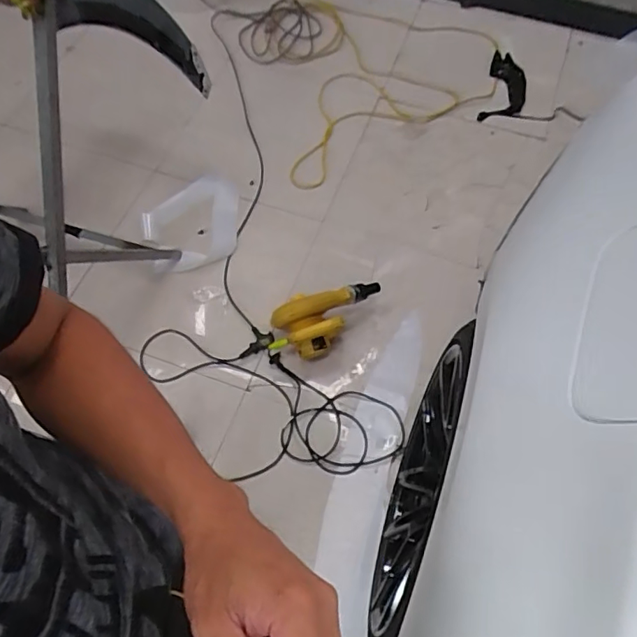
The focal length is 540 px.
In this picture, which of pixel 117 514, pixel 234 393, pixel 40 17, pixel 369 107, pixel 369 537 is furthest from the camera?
pixel 369 107

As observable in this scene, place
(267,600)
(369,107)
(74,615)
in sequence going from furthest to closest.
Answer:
(369,107), (74,615), (267,600)

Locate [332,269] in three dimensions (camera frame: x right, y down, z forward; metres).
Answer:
(0.050, -0.182, 2.000)

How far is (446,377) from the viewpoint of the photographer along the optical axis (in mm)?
1175

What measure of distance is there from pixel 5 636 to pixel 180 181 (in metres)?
1.750

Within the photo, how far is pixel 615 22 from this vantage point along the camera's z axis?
232.3 centimetres

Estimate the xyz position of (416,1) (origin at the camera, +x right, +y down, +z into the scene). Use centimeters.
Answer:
(43.3, -139.6, 238.1)

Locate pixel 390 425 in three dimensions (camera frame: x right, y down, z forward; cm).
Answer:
(19.5, 29.0, 147.2)

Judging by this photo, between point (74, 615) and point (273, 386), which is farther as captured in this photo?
point (273, 386)

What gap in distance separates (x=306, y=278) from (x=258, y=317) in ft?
1.580

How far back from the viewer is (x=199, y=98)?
1.751 meters

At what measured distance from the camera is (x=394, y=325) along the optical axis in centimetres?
159.4

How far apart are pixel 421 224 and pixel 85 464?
156.9 cm

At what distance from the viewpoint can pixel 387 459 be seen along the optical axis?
141.5 centimetres

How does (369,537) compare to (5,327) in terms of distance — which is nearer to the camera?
(5,327)

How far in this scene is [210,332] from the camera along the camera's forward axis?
1.570 m

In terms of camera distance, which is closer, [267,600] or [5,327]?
[267,600]

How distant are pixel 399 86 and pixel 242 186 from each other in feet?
2.485

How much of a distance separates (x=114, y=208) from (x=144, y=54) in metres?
0.526

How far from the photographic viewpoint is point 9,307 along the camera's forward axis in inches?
12.61

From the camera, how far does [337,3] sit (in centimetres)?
240.1

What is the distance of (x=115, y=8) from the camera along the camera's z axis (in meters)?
1.401

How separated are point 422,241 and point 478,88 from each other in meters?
0.905
